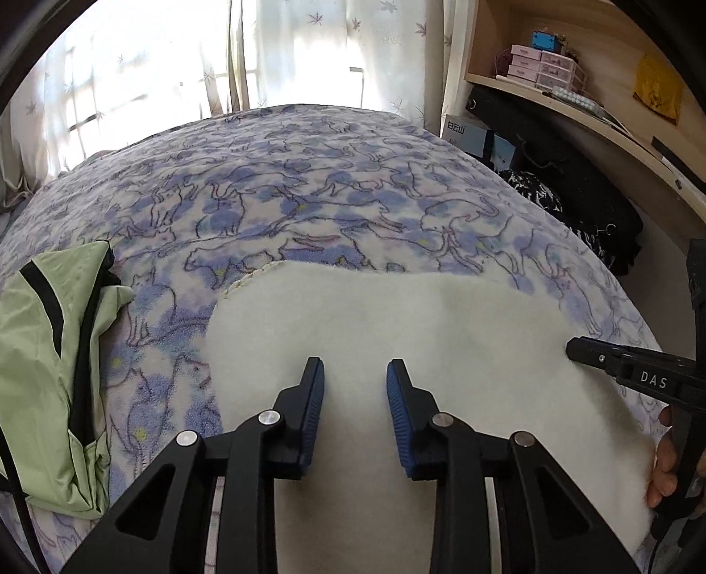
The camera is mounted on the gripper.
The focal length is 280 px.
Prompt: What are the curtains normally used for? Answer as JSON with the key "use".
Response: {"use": "covering a window to block light and give privacy"}

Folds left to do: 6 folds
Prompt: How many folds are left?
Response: There are 6 folds left to do.

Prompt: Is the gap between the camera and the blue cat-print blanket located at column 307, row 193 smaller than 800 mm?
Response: yes

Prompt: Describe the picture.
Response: A black two-fingered gripper is held over a cream fuzzy cloth on a patterned bed cover, with a folded green cloth on the left and a wooden shelf on the right.

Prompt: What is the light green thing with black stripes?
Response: It is a folded piece of fabric that looks like clothing.

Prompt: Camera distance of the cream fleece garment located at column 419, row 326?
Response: It's roughly 164 mm from the lens.

